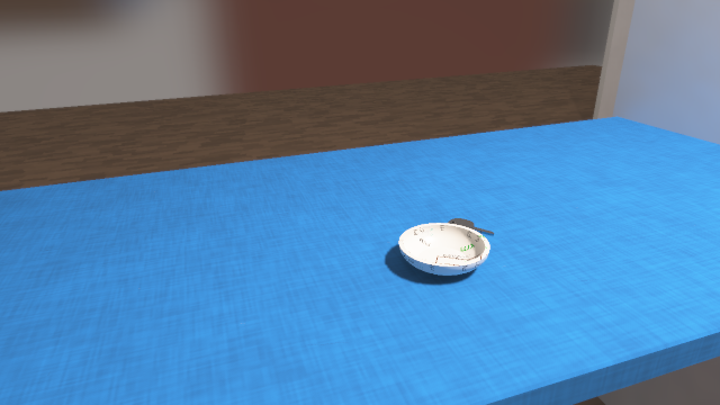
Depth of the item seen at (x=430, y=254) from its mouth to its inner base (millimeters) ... 18 millimetres
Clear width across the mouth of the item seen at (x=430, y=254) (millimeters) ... 74 millimetres
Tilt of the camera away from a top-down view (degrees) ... 66°
